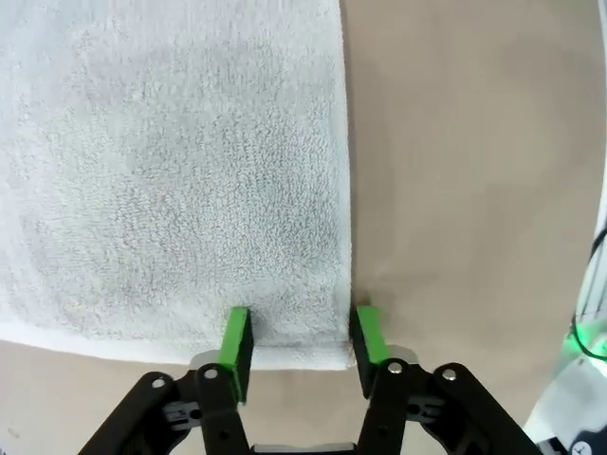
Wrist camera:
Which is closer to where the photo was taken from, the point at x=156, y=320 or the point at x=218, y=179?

The point at x=218, y=179 is closest.

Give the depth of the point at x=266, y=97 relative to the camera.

Close to 12.1 centimeters.

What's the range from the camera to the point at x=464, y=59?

11.2 centimeters or so.

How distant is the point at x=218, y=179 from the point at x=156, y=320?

About 8.1 centimeters, straight-line.

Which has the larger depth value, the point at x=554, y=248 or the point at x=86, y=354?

The point at x=86, y=354 is more distant.

